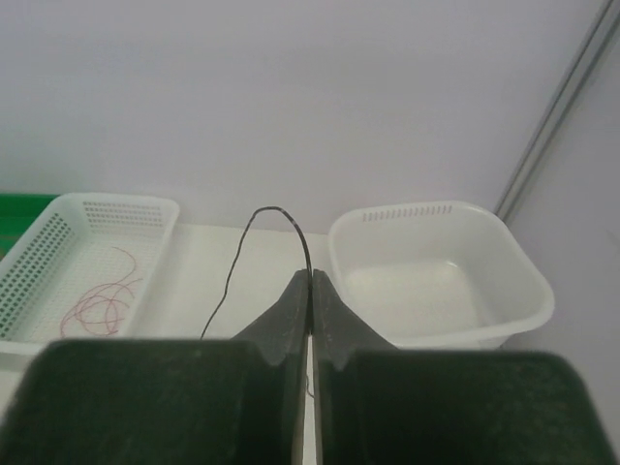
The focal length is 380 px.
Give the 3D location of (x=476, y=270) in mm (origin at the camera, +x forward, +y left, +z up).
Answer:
(801, -359, -75)

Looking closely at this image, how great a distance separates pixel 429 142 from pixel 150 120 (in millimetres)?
525

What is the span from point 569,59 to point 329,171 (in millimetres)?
436

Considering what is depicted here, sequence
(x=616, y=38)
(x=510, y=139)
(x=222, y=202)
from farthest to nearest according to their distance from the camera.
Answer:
(x=222, y=202)
(x=510, y=139)
(x=616, y=38)

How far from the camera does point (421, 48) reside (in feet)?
1.91

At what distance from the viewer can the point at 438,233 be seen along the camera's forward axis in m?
0.80

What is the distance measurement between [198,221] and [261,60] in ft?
1.37

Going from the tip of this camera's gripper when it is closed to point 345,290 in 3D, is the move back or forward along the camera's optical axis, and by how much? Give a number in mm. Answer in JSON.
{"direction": "forward", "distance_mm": 467}

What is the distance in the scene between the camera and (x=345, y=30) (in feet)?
1.87

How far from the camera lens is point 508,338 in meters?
0.68

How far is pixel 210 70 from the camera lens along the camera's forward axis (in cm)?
62.3

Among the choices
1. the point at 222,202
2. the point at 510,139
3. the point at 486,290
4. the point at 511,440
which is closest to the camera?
the point at 511,440

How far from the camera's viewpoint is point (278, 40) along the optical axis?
58.4 centimetres

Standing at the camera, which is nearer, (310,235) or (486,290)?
(486,290)

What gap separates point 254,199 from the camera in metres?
0.83

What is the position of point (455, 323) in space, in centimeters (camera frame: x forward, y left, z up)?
(74.3, -29.2, -17.4)

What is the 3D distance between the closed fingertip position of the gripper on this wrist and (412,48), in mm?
558

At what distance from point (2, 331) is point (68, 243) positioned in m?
0.22

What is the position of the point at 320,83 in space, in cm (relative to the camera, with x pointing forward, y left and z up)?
(63.2, -1.8, 25.6)

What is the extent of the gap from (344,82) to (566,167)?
0.40 metres

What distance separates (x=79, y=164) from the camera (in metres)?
0.78

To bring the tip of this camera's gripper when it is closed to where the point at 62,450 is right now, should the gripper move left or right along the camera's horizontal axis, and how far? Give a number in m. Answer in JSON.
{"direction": "left", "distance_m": 0.017}

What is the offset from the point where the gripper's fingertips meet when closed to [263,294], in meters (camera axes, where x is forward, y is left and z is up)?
(0.617, 0.093, -0.101)

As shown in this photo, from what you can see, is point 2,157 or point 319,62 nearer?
point 319,62

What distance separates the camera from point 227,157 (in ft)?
2.46

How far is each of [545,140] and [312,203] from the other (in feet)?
1.51

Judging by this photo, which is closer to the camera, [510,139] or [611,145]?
[611,145]
